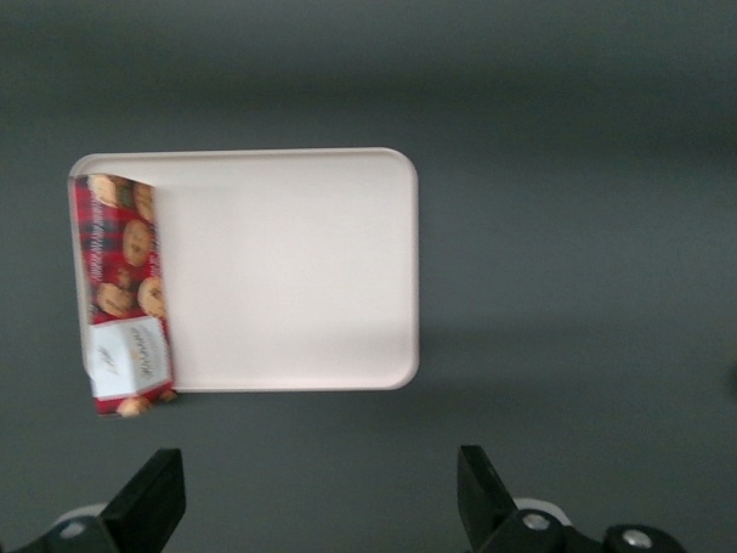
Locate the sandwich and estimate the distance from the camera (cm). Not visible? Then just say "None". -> None
Figure out the distance from the fingertips to the box at (x=124, y=293). Use cm. Roughly is fine. Not visible? Then just say "None". -> 32
Does this frame include the tray? (Y/N) -> Y
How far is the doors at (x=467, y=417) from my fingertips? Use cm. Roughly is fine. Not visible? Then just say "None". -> None
If I'm the end effector, what's the offset to the tape at (x=429, y=346) from my fingertips? Use cm. Roughly is fine. Use signs: + is right and down and forward. Not visible? Then just say "None". -> None
